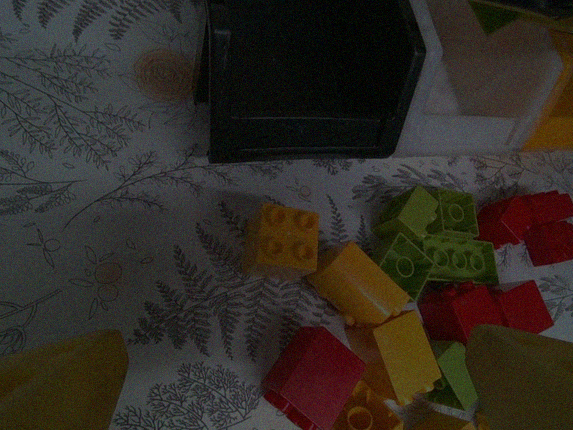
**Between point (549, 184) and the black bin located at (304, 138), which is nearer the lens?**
the black bin located at (304, 138)

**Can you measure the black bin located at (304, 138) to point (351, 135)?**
roughly 3.0 centimeters

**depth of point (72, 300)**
roughly 17.1 centimeters

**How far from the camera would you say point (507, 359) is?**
roughly 7.8 centimeters

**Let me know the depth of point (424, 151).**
roughly 23.7 centimeters

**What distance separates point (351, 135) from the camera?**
roughly 21.2 centimeters

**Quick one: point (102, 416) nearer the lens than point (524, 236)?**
yes

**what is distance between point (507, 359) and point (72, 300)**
roughly 18.2 centimeters

